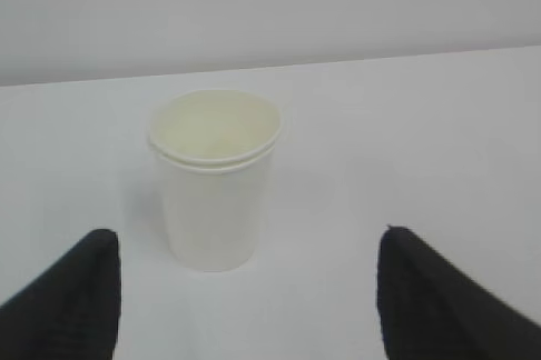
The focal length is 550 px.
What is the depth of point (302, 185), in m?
0.381
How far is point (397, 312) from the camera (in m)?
0.106
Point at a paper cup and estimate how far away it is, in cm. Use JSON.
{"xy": [213, 138], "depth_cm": 31.8}
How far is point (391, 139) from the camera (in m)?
0.435
